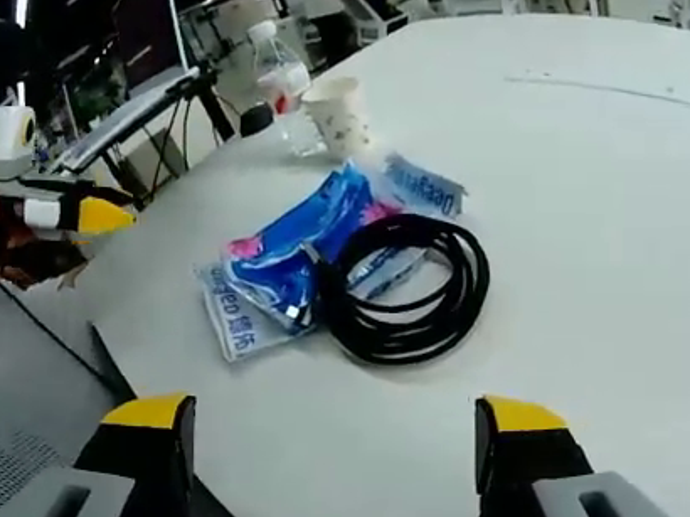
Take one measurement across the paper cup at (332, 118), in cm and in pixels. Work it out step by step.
Real size ≈ 5.3 cm
Edges: (315, 123), (364, 111)
Apparent size = √((364 − 315)² + (123 − 111)²) = 50 px
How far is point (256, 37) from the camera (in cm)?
36.1
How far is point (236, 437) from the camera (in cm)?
18.7
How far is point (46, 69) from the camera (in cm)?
325.4
